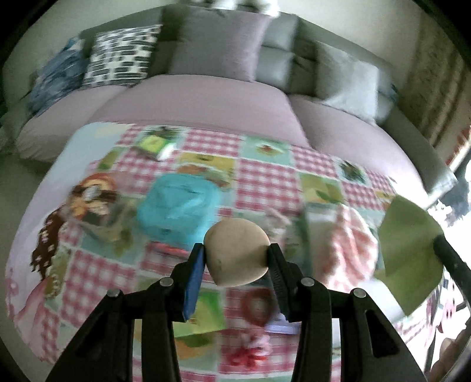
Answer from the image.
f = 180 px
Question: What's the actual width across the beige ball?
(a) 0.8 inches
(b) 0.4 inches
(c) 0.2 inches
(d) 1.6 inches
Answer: d

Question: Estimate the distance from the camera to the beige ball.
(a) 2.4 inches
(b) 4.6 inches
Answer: b

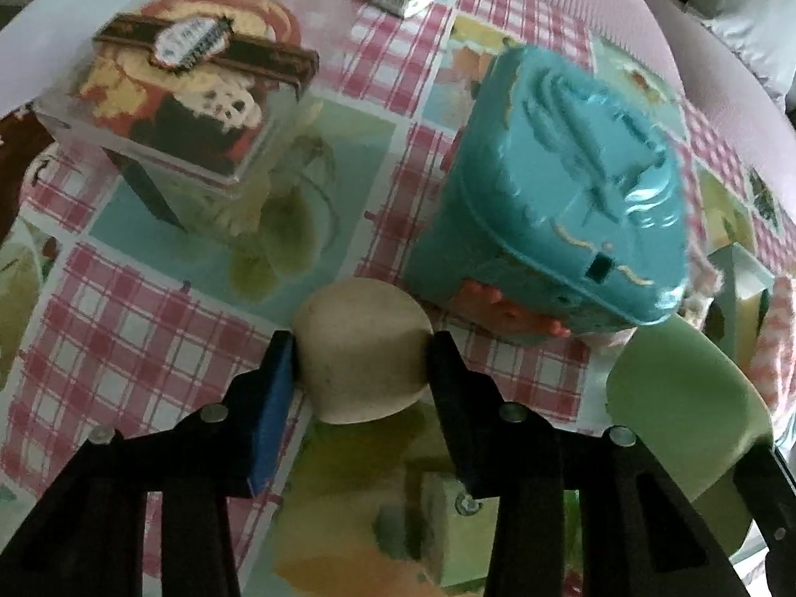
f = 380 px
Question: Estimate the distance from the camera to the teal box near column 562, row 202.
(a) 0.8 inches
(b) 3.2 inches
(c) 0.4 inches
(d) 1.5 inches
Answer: b

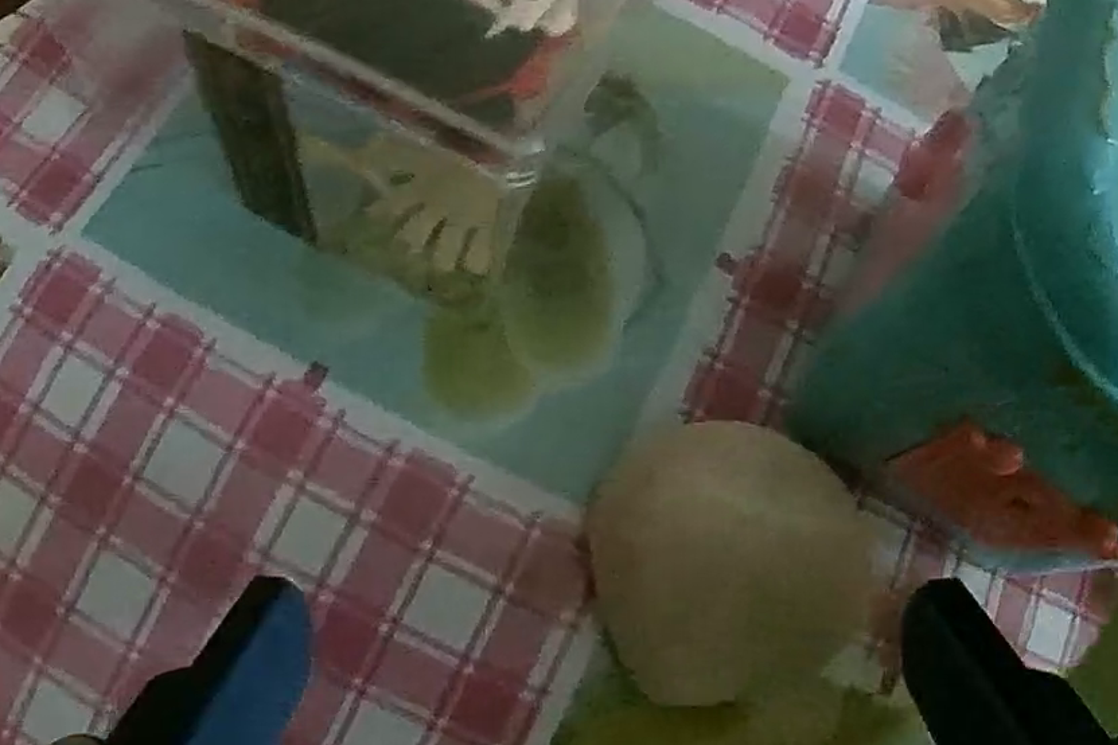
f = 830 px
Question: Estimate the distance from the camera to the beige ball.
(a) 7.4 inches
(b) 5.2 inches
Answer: b

